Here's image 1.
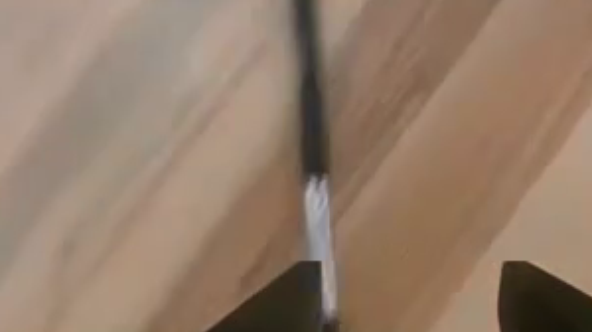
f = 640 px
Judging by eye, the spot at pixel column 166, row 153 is 195 millimeters from the camera.
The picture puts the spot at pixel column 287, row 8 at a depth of 196 millimeters.
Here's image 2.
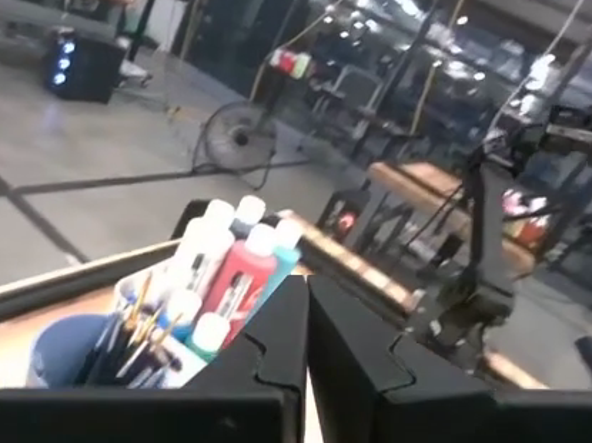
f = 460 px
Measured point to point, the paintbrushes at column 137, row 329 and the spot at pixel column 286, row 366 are 289 millimeters apart.
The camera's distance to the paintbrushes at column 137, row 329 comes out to 323 millimeters.
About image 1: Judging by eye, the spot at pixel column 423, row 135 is 198 millimeters from the camera.
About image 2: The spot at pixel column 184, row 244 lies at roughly 461 millimeters from the camera.
